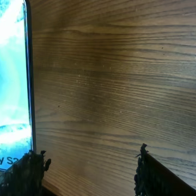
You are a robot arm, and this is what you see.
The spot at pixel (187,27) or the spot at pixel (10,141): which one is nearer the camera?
The spot at pixel (10,141) is the nearer one.
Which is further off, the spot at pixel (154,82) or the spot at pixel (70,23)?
the spot at pixel (70,23)
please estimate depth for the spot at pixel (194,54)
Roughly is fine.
209mm from the camera.
